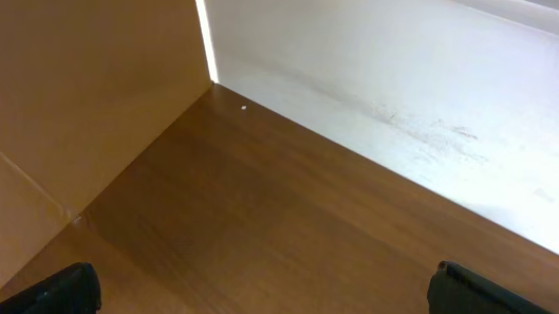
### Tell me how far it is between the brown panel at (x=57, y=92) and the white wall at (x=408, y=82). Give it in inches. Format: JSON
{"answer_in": 21.4}

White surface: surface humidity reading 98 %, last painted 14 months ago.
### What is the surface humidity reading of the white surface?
The white surface's humidity reading is 98 %.

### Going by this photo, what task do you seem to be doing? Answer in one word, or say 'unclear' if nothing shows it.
Unclear

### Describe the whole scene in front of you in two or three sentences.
A bare, dark brown wood-look surface fills the middle of the view, with a tall brown panel on the left and a scuffed white surface along the upper right. The black tips of your gripper show at the bottom left and bottom right, and nothing is held between them.

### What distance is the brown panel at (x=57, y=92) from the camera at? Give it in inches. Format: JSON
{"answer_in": 20.1}

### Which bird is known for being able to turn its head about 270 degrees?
The owl is known for turning its head about 270 degrees.

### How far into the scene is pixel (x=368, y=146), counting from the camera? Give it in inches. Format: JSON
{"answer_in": 27.6}

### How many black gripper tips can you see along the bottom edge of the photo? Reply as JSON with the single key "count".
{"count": 2}

